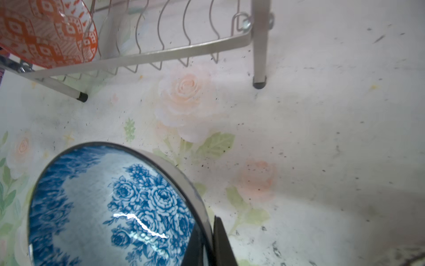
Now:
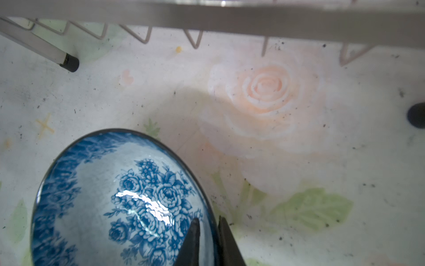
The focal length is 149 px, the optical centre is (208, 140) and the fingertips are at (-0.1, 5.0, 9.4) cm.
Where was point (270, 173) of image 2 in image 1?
[193, 131]
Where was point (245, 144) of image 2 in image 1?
[179, 119]
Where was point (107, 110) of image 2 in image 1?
[104, 119]
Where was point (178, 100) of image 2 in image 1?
[143, 104]
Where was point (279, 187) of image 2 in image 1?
[198, 137]
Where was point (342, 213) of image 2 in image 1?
[230, 142]
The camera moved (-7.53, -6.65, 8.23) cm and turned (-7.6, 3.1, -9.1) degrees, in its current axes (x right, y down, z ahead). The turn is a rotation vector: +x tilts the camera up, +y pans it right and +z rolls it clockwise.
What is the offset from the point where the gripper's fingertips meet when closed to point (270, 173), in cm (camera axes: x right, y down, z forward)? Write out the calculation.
Match in image 1: (193, 131)
Lens distortion: small
With the camera's turn undone = (193, 131) rotated by (7.6, -3.1, 9.1) degrees = (188, 108)
Shift in x = 188 - 270 = -82 px
Pixels from centre = 188 - 208 = -20 px
Depth = (focal length × move right - pixels from centre × move ahead) / shift = (149 × (-7.53) - (-20) × 8.23) / (-82) = (-1121.97 - (-164.6)) / (-82) = -957.37 / (-82) = 11.7 cm
Right of the camera ≈ 4.8 cm
Down from the camera ≈ 2.4 cm
Offset = (right, down, depth) - fingertips = (4.8, 2.4, 11.7) - (-0.1, 5.0, 9.4) = (4.9, -2.6, 2.3) cm
Would the fingertips close on that exact spot? no
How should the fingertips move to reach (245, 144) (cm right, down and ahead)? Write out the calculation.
Match in image 1: (179, 119)
Lens distortion: small
With the camera's turn undone = (179, 119) rotated by (7.6, -3.1, 9.1) degrees = (175, 93)
Shift in x = 175 - 245 = -70 px
Pixels from centre = 175 - 208 = -33 px
Depth = (focal length × move right - pixels from centre × move ahead) / shift = (149 × (-7.53) - (-33) × 8.23) / (-70) = (-1121.97 - (-271.59)) / (-70) = -850.38 / (-70) = 12.1 cm
Right of the camera = (x - centre x) × depth / focal length = (245 - 208) × 12.1 / 149 = 3.0 cm
Down from the camera = (y - centre y) × depth / focal length = (144 - 140) × 12.1 / 149 = 0.3 cm
Offset = (right, down, depth) - fingertips = (3.0, 0.3, 12.1) - (-0.1, 5.0, 9.4) = (3.1, -4.7, 2.7) cm
Would the fingertips close on that exact spot? no
